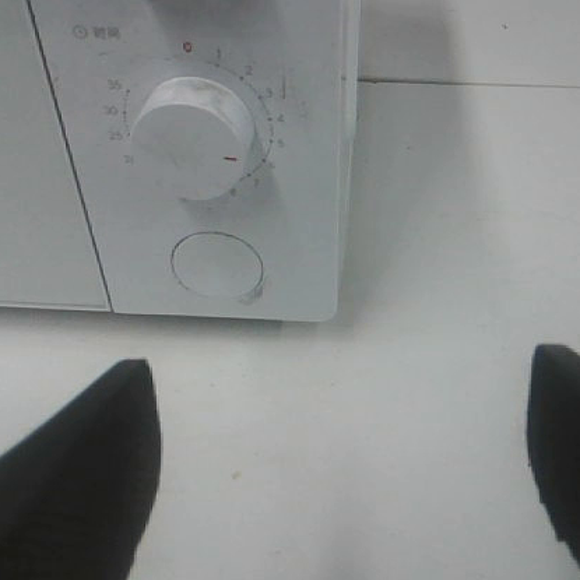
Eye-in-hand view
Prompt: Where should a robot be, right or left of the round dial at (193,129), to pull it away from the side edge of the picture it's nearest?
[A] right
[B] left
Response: [A] right

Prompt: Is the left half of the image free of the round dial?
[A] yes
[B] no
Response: [B] no

